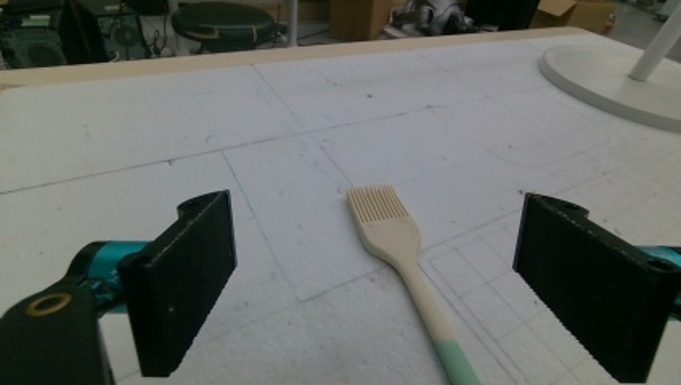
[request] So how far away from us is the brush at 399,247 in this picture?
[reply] 17.8 cm
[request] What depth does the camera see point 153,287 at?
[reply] 6.3 cm
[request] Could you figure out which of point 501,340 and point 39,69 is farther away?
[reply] point 39,69
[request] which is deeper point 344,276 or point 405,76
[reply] point 405,76
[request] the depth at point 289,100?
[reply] 29.8 cm
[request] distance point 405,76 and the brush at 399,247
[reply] 24.4 cm
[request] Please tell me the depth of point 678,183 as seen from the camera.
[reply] 26.8 cm
